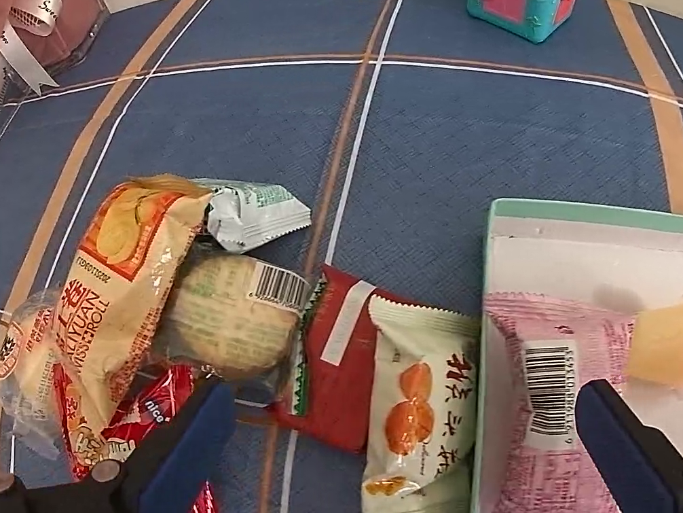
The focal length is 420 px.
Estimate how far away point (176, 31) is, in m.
0.308
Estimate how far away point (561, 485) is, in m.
0.125
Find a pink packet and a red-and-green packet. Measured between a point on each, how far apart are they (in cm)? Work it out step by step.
Pink packet: at (546, 410), depth ≈ 13.2 cm
Red-and-green packet: at (329, 356), depth ≈ 16.3 cm
Difference across the image ≈ 8.0 cm
Depth difference = 16.3 - 13.2 = 3.1 cm
Distance = √(difference across the image² + depth difference²) = √(8.0² + 3.1²) = 8.6 cm
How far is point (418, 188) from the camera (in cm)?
21.9
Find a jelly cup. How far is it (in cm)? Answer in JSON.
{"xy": [665, 346], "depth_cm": 14.5}
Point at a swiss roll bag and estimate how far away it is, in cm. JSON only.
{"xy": [125, 288], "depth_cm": 12.7}
